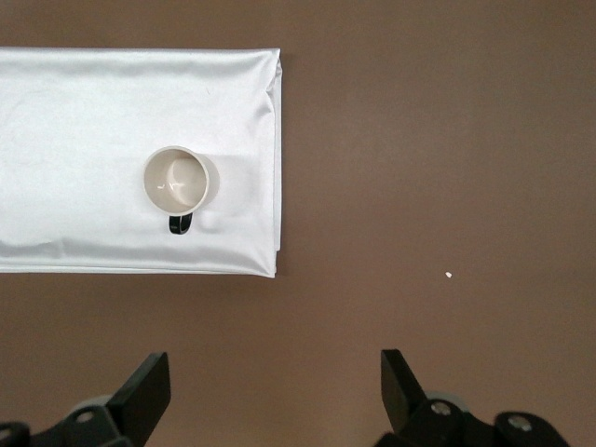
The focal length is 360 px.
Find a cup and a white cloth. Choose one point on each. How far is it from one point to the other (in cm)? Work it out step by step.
Cup: at (179, 176), depth ≈ 57.1 cm
White cloth: at (86, 114), depth ≈ 56.0 cm
Offset in the image plane ≈ 17.3 cm
Depth offset = 57.1 - 56.0 = 1.1 cm
Straight-line distance = sqrt(offset in the image plane^2 + depth offset^2) = sqrt(17.3^2 + 1.1^2) = 17.3 cm
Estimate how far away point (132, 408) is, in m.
0.116
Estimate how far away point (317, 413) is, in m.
0.620
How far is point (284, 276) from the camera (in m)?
0.591
